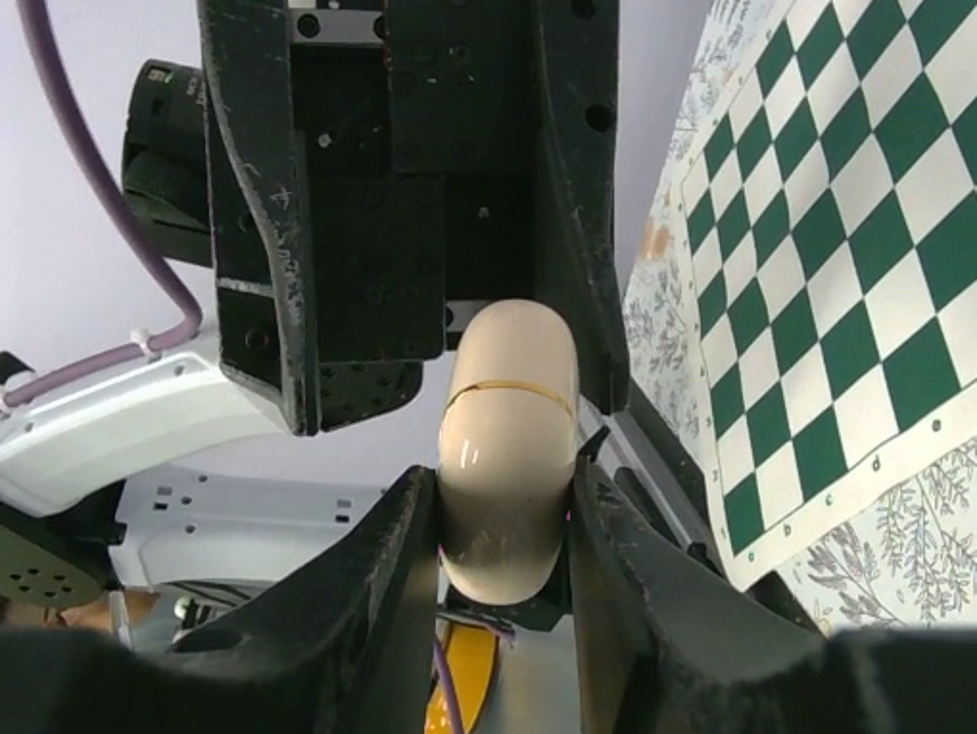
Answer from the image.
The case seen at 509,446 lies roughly 24 millimeters from the fingertips.
